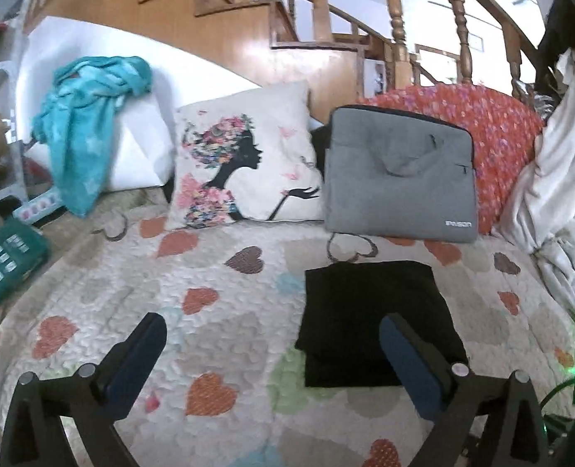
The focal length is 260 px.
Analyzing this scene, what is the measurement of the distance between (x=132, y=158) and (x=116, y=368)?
2.232 ft

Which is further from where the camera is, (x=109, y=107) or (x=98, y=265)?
(x=109, y=107)

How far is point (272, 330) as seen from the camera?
31.9 centimetres

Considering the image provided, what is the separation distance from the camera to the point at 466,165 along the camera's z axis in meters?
0.490

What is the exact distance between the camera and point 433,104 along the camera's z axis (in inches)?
18.96

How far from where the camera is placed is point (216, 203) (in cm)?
52.6

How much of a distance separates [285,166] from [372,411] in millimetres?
465

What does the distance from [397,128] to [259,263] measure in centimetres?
41.0

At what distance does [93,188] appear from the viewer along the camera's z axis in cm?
51.6

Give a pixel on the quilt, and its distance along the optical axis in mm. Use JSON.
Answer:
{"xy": [233, 326], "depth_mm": 325}

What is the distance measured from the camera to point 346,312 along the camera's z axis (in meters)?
0.288

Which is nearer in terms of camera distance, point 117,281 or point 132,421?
point 132,421

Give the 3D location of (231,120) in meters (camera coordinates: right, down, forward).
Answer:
(-0.125, -0.261, 0.536)

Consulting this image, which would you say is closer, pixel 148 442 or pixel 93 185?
pixel 148 442

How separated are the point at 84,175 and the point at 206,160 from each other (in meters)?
0.341

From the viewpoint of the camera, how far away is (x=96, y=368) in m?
0.056

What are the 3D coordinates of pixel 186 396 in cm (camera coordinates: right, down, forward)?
(-10.7, 17.5, 21.7)

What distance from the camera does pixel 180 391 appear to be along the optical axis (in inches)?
8.74
